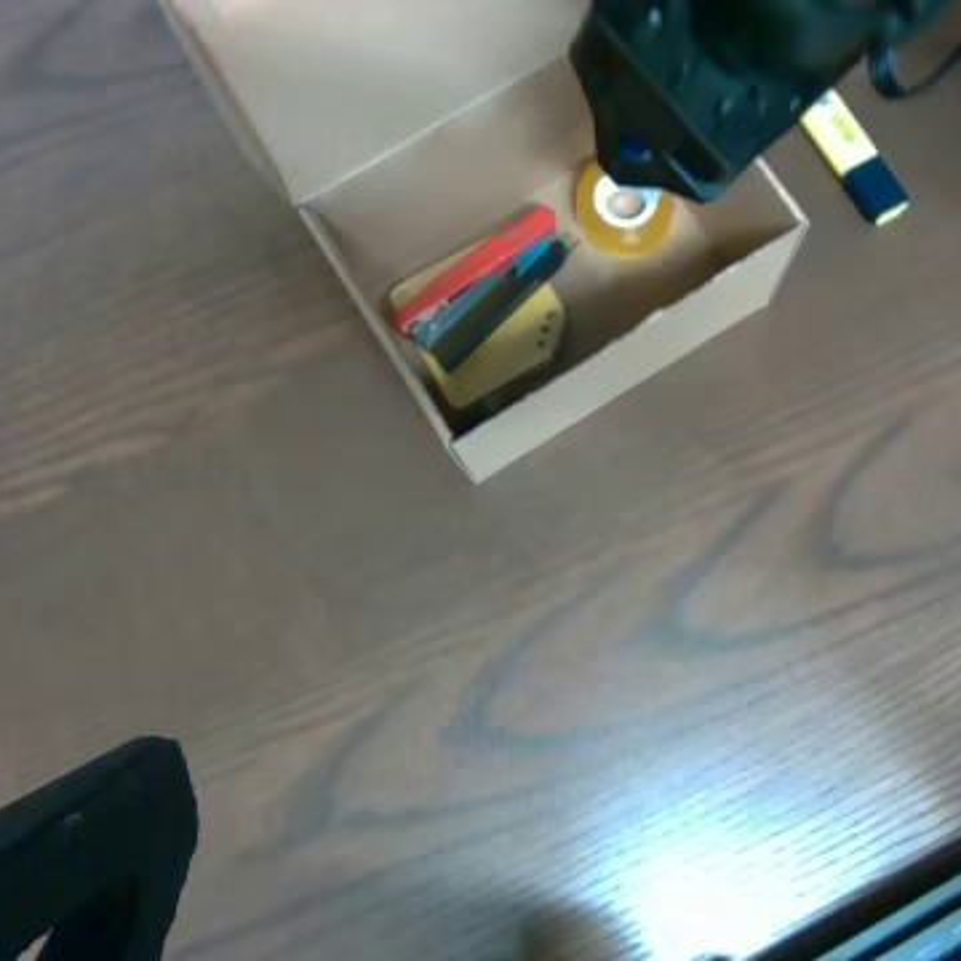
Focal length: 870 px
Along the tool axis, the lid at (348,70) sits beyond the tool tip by 15.2 in.
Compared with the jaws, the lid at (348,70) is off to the left.
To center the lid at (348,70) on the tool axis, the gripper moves 4.4 in left and 2.6 in up.
